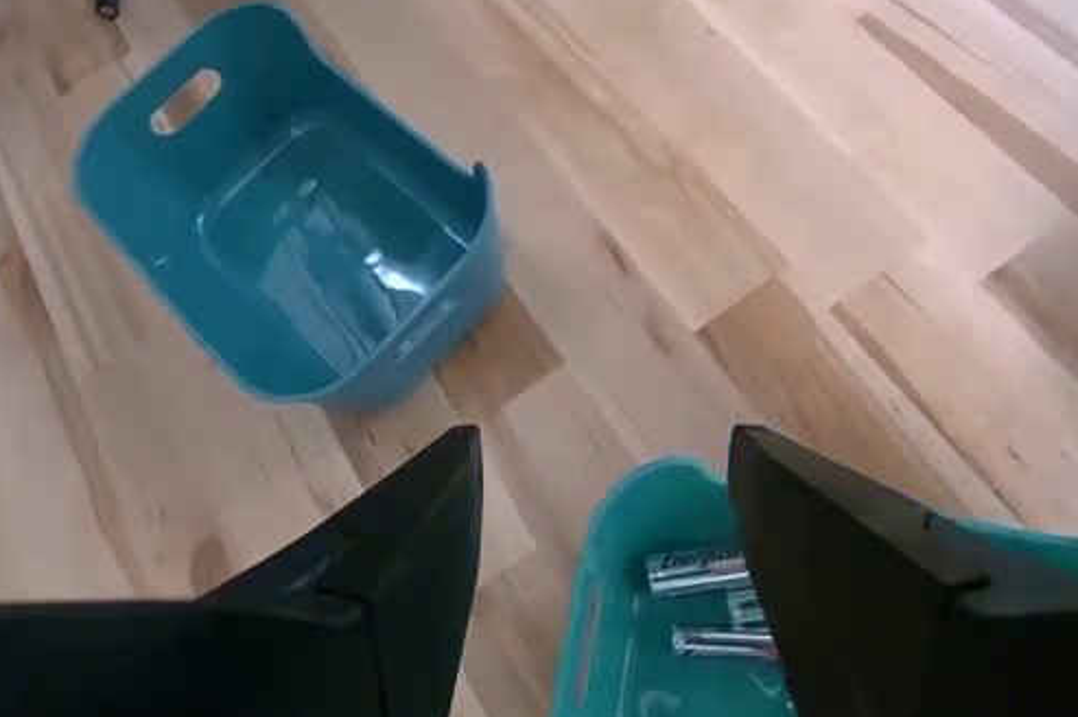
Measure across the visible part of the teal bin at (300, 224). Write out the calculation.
Actual size ≈ 15.8 cm
Edge pixels: (153, 68), (441, 356)
Apparent size = √((441 − 153)² + (356 − 68)²) = 407 px
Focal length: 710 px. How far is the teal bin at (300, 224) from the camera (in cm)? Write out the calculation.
Distance = focal length × actual size / apparent size = 710 × 15.8 / 407 = 27.6 cm
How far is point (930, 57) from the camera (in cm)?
27.8
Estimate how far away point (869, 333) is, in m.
0.25
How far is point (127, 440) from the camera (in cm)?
28.6
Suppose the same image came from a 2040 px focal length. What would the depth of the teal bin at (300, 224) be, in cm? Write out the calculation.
Distance = focal length × actual size / apparent size = 2040 × 15.8 / 407 = 79.2 cm
